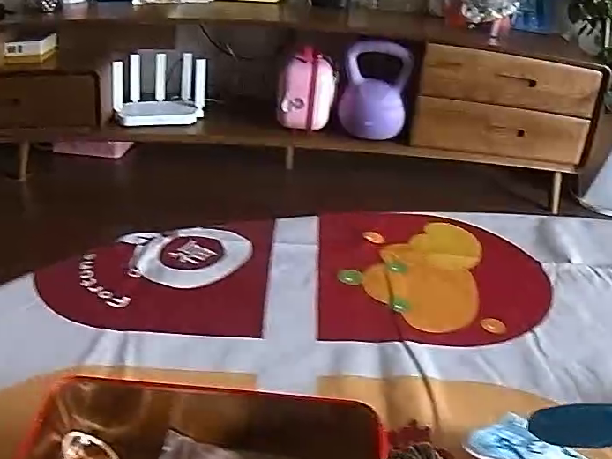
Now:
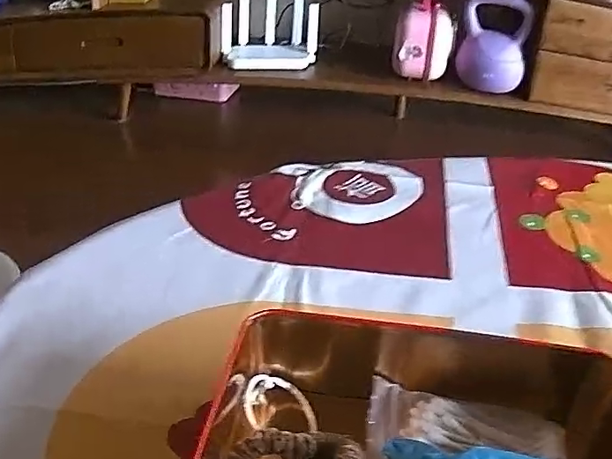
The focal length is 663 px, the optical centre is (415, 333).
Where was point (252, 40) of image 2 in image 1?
[143, 96]
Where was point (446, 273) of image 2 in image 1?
[259, 332]
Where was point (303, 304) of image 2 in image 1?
[125, 367]
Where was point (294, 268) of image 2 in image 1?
[122, 333]
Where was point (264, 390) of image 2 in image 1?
[81, 446]
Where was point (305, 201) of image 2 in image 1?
[141, 269]
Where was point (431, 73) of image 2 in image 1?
[314, 123]
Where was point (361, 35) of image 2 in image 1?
[248, 88]
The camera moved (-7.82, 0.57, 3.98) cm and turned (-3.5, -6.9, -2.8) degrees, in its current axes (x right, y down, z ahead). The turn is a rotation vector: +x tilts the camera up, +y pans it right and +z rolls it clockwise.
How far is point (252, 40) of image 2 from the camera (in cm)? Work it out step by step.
Same point in image 1: (143, 96)
Lens distortion: too large to triangulate
Estimated depth ≈ 167.7 cm
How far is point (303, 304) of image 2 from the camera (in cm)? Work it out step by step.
Same point in image 1: (125, 367)
Lens distortion: too large to triangulate
Estimated depth ≈ 41.2 cm
